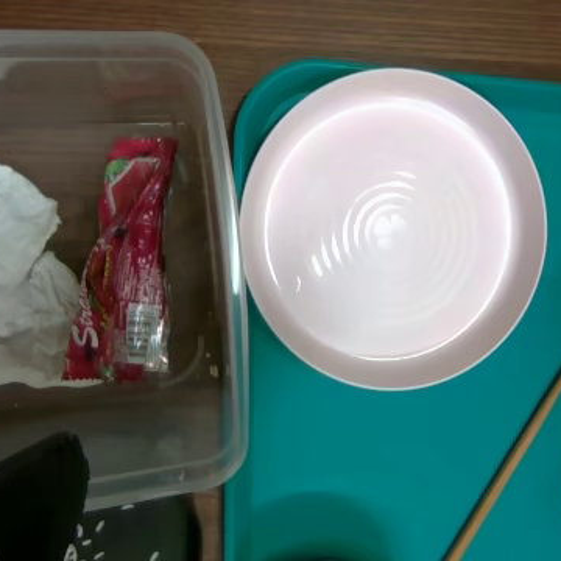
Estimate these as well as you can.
In the left-right direction, how far is the red wrapper at 127,256 from the fingers in cm?
Left: 10.7 cm
What is the projected distance from the fingertips to the red wrapper at 127,256 along the approach direction in cm?
About 17.4 cm
